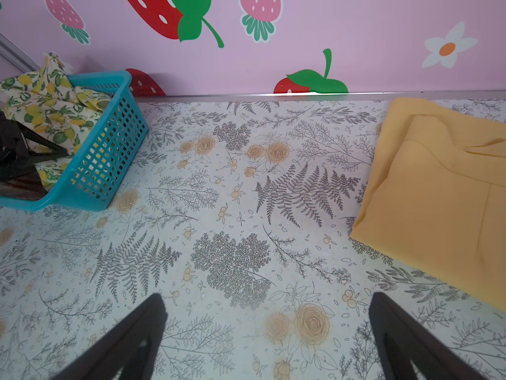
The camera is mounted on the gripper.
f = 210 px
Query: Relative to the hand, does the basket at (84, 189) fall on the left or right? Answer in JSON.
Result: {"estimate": "left"}
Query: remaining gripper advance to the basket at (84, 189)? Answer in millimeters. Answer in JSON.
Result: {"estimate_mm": 248}
